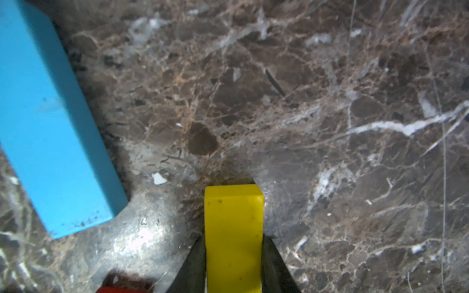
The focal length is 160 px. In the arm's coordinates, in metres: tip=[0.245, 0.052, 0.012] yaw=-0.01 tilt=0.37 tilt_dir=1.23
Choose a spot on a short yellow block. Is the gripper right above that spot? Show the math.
Short yellow block: at (233, 215)
Where the gripper would land: (233, 244)
Error right in the picture ~ -0.001 m
Error up in the picture ~ 0.022 m
Picture right, in the arm's axes = (cos(yaw), sin(yaw)) = (cos(-0.01), sin(-0.01)) = (1.000, -0.010)
Picture up, in the arm's axes = (-sin(yaw), cos(yaw)) = (0.010, 1.000)
Move = error right * picture right + error up * picture up = -0.001 * (1.000, -0.010) + 0.022 * (0.010, 1.000) = (-0.001, 0.022) m
Target = tip + move = (0.245, 0.052) + (-0.001, 0.022) = (0.244, 0.074) m
Length of the move = sqrt((-0.001)**2 + 0.022**2) = 0.022 m
Lined up (within 0.02 m)? 0.022 >= 0.02, so no
